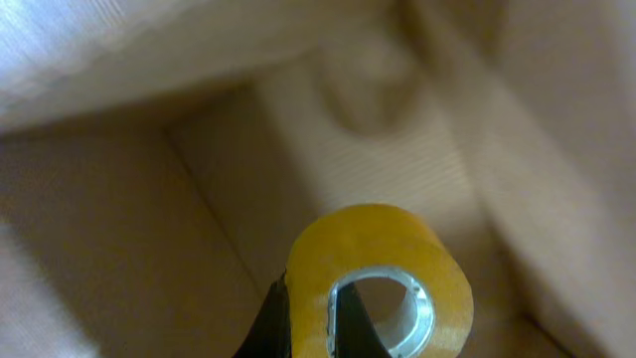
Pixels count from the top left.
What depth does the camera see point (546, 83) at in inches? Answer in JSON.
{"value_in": 6.0}
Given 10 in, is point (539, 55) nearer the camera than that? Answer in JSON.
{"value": true}
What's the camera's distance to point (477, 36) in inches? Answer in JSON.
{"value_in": 5.9}
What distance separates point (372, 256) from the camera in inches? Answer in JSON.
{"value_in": 3.3}
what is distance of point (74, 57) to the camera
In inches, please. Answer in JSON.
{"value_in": 6.0}
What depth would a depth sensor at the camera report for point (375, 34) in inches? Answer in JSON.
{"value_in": 5.9}
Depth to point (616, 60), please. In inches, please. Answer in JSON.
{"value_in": 5.9}
